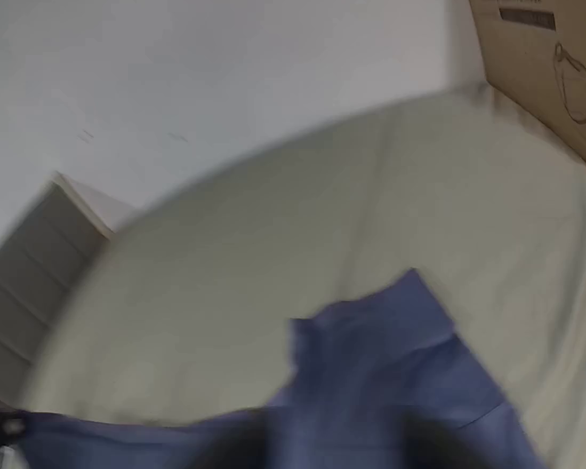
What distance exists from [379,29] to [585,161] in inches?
23.04

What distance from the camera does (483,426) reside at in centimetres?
14.2

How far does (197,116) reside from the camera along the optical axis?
0.871m

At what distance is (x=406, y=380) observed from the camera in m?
0.191

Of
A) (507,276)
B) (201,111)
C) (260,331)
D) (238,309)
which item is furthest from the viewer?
(201,111)

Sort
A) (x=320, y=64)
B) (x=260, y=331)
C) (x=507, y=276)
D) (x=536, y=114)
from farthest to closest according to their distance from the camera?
(x=320, y=64)
(x=536, y=114)
(x=260, y=331)
(x=507, y=276)

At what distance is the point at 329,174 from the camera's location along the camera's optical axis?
0.536 meters

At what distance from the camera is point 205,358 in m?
0.335

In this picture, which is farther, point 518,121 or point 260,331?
point 518,121

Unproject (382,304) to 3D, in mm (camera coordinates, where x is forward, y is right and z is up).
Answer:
(280, 87, -68)

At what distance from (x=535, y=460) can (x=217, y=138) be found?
100.3 centimetres

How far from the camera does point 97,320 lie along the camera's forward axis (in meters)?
0.541

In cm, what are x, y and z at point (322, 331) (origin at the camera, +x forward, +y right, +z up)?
(27.2, 2.7, -9.0)

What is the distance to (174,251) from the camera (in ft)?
1.907

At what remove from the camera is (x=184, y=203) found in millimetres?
763

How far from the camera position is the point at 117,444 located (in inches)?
9.72

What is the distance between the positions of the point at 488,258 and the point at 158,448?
0.389m

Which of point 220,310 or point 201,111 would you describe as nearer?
point 220,310

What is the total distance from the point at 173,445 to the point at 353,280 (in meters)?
0.255

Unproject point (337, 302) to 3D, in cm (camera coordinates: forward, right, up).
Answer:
(30.9, 4.7, -7.1)

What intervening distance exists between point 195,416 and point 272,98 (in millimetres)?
795

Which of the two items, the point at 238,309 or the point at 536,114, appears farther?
the point at 536,114

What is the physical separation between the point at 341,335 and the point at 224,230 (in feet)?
1.158
